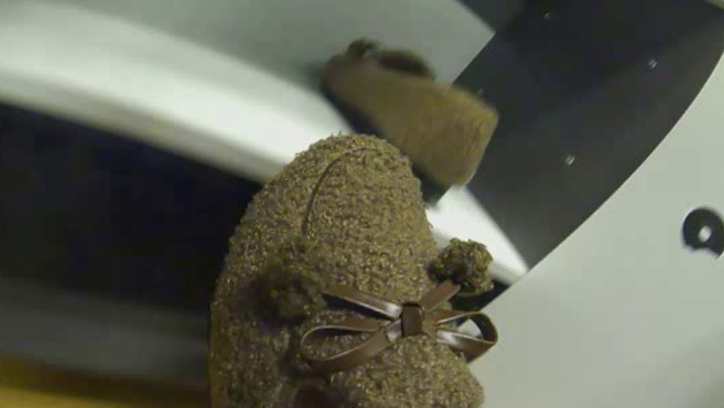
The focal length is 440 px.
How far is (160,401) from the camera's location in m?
0.314

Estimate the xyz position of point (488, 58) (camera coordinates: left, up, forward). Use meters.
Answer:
(-0.173, 0.214, 0.514)

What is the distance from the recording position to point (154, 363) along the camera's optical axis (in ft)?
0.804

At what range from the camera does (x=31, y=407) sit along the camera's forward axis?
22.5 centimetres

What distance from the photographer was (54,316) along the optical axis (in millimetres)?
219

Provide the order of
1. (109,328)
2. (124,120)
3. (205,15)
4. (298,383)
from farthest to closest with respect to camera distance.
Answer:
(205,15), (109,328), (124,120), (298,383)

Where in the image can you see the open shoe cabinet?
[78,73]

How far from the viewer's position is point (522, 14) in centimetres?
49.6

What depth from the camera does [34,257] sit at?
22.6cm

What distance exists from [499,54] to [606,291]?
331 millimetres

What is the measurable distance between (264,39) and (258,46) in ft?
0.037

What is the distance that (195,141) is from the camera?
7.77 inches

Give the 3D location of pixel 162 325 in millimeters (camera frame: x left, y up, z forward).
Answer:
(142, -99, 273)

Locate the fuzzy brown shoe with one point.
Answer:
(339, 321)

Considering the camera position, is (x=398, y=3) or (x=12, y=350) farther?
(x=398, y=3)

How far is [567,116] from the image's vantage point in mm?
403

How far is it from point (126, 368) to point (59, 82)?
0.676ft

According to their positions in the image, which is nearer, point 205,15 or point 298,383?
point 298,383

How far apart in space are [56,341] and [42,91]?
0.594ft
